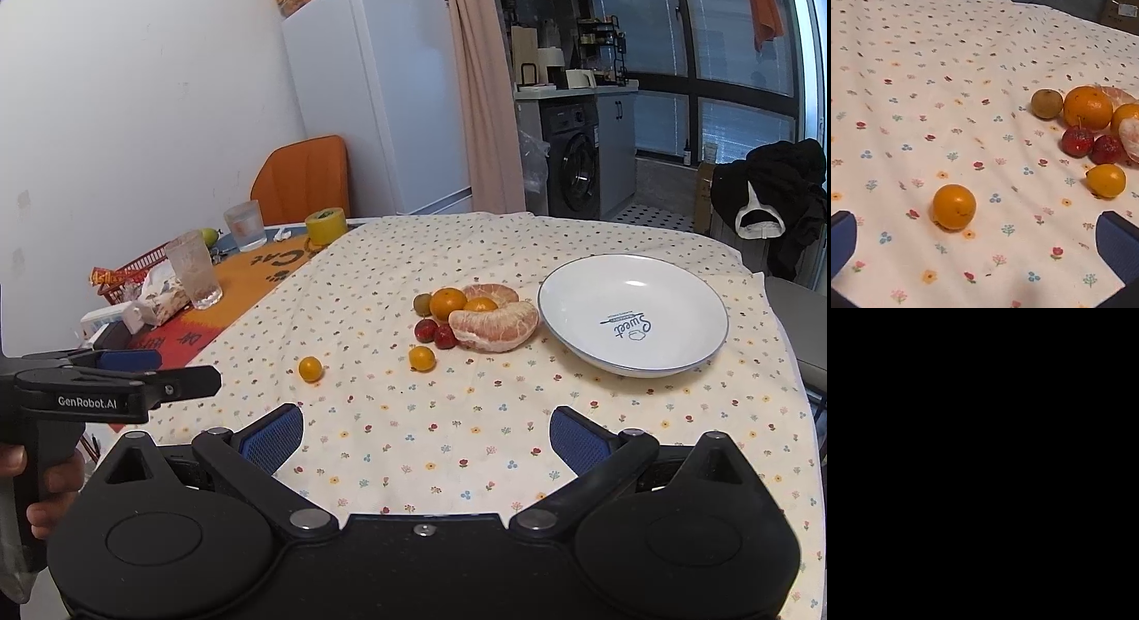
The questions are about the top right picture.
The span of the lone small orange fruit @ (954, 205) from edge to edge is 26 mm.
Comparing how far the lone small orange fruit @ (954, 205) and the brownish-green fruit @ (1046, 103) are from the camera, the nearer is the lone small orange fruit.
